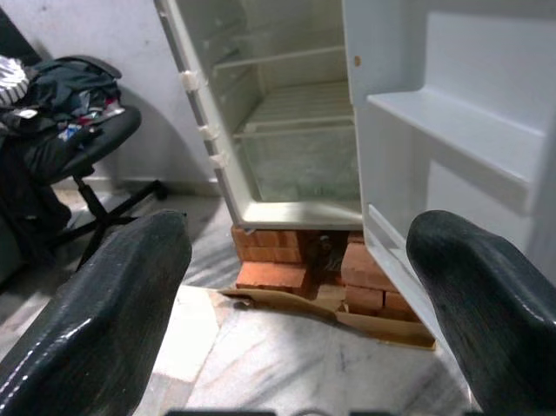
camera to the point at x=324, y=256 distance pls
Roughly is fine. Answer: 46 inches
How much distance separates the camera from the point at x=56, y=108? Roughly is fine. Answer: 45 inches
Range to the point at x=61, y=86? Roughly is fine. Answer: 46 inches
